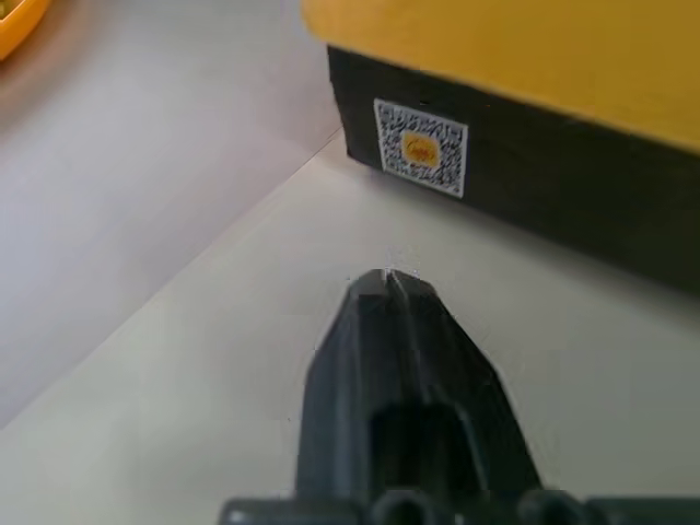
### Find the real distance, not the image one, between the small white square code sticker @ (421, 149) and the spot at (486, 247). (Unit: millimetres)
Taking depth into account, the small white square code sticker @ (421, 149) and the spot at (486, 247) are 32 mm apart.

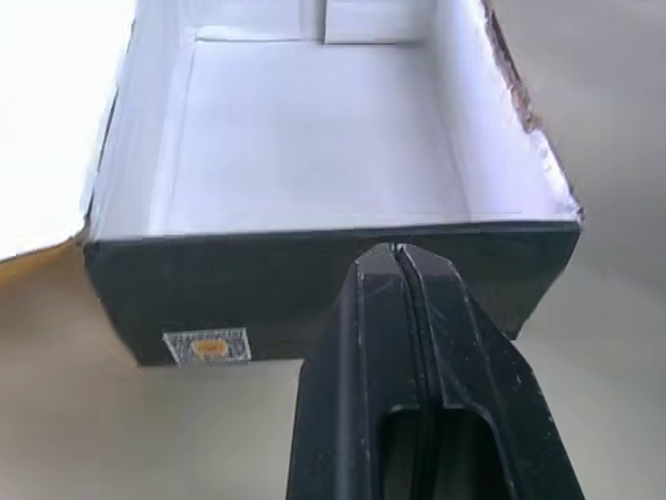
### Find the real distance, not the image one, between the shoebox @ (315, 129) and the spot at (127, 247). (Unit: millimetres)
Taking depth into account, the shoebox @ (315, 129) and the spot at (127, 247) are 124 mm apart.

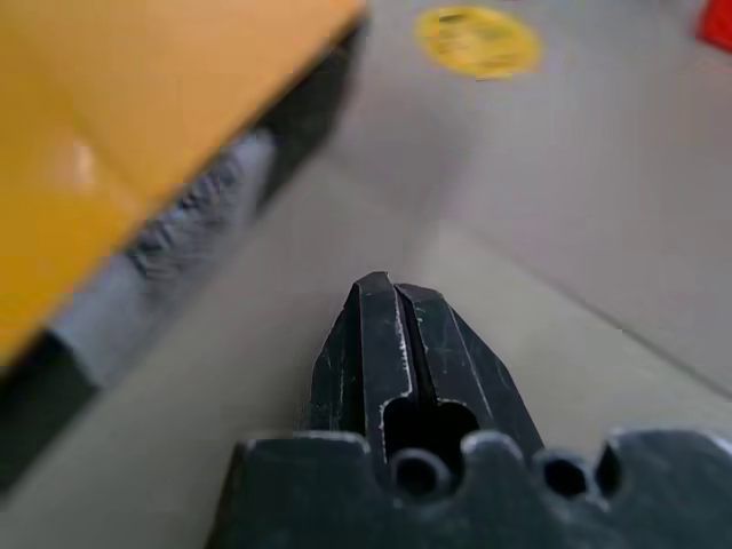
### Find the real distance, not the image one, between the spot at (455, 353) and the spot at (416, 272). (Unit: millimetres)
Taking depth into account, the spot at (455, 353) and the spot at (416, 272) are 49 mm apart.

